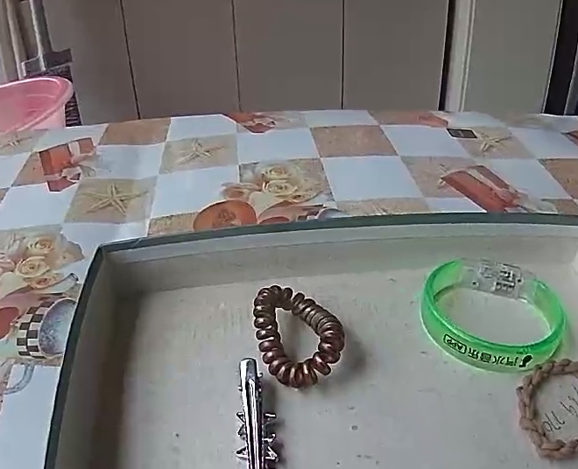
closest to cam between the spot at pixel 475,409 and the spot at pixel 193,111?
Answer: spot at pixel 475,409
What's the camera's distance to the spot at pixel 422,292? (in cm) Digits only.
Answer: 26.7
distance the spot at pixel 475,409 and the spot at pixel 193,111
(in cm) Digits only.
Answer: 142.7
